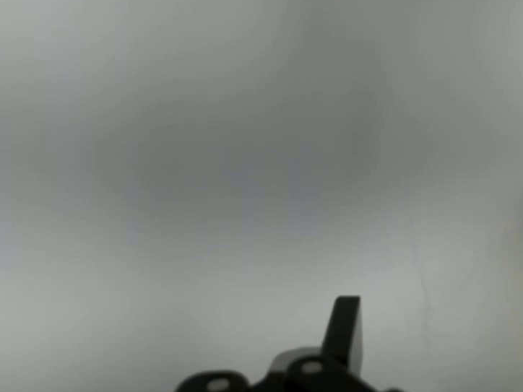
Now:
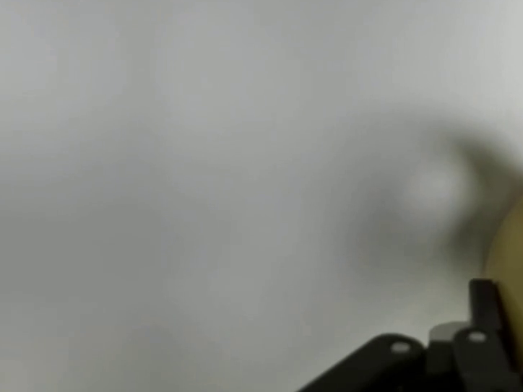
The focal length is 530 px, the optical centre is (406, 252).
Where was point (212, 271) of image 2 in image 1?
out of view
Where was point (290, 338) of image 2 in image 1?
out of view
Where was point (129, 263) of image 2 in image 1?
out of view
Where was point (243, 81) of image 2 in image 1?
out of view
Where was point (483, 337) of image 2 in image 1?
on the gripper
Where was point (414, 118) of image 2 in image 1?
out of view
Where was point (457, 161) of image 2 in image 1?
out of view
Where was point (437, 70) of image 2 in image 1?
out of view
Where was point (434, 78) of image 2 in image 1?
out of view
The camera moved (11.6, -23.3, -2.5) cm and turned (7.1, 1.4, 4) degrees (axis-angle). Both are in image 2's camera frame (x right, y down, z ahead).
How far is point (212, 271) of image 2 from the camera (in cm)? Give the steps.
In image 1: out of view, so can't triangulate
Estimated depth ≈ 19.3 cm
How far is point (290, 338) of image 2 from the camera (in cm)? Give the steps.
In image 1: out of view, so can't triangulate
Estimated depth ≈ 19.9 cm
